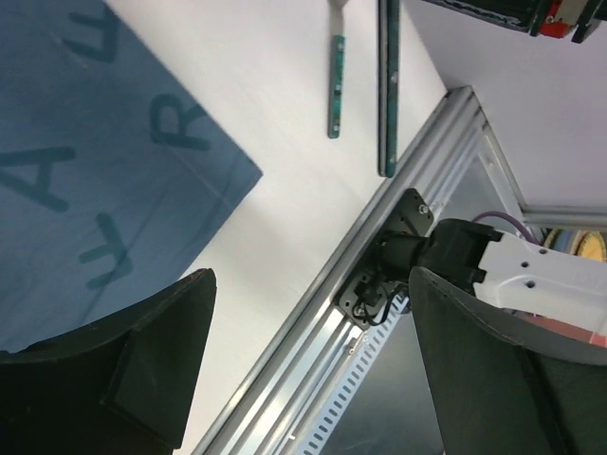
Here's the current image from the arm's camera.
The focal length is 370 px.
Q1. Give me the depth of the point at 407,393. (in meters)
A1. Roughly 0.552 m

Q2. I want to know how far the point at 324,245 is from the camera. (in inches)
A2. Roughly 17.5 in

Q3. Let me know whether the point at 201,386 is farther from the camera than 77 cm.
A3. No

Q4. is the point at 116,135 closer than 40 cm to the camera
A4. Yes

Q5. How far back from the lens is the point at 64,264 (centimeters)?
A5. Roughly 28.8 cm

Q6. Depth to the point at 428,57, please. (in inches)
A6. Roughly 20.8 in

